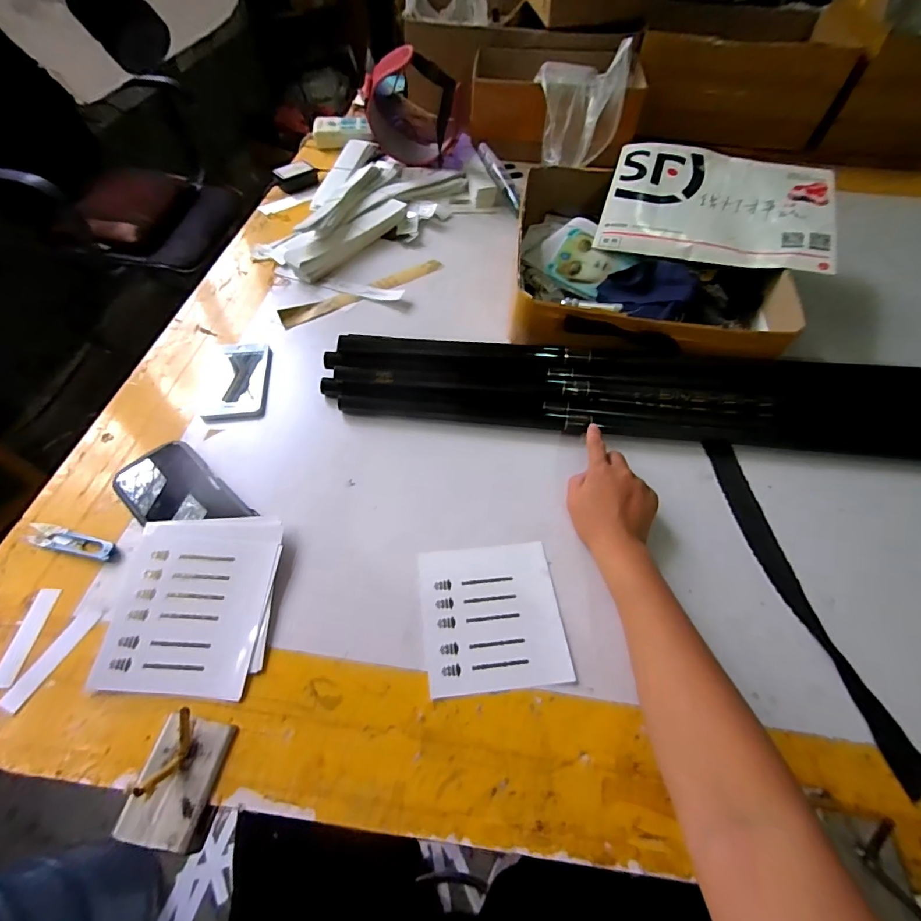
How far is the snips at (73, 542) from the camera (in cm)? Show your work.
Opposite edges: (29, 533), (118, 554)
Physical span ≈ 9.2 cm
Span in the image = sqrt((118 - 29)^2 + (554 - 533)^2) = 91 px
Focal length ≈ 440 px
Distance = focal length * physical span / span in the image = 440 * 9.2 / 91 = 44.5 cm
